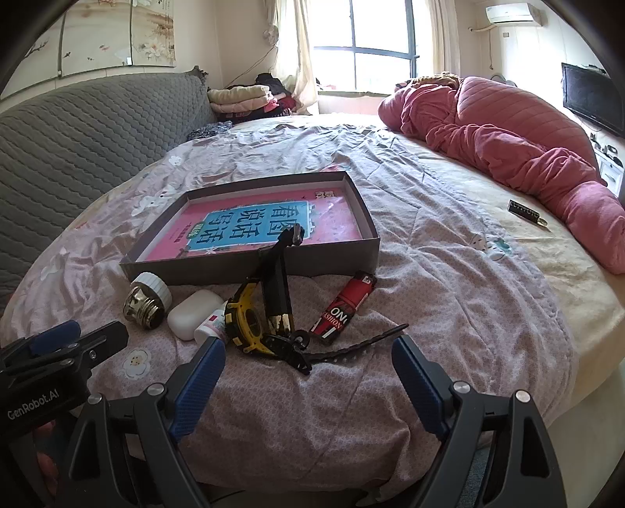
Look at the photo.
- Please estimate how far the surface at (285, 97) lies from the surface at (268, 228).
[A] 1631 millimeters [B] 2479 millimeters
- [B]
- What depth would a depth sensor at the camera report for the surface at (395, 129)?
[A] 910 millimeters [B] 612 millimeters
- [A]
- Estimate depth: the surface at (503, 175).
[A] 462 millimeters [B] 225 millimeters
- [A]
- Order the surface at (179, 151) and the surface at (200, 172) by distance to the camera: which is closest?
[A] the surface at (179, 151) [B] the surface at (200, 172)
- [B]
- how far is it the surface at (395, 129) to the surface at (250, 419)
[A] 2148 millimeters [B] 1167 millimeters
- [B]
- what depth is the surface at (250, 419) at
[A] 221 millimeters [B] 138 millimeters
- [B]
- please estimate depth for the surface at (285, 97)
[A] 7260 millimeters [B] 2015 millimeters [C] 3824 millimeters [D] 13780 millimeters
- [B]
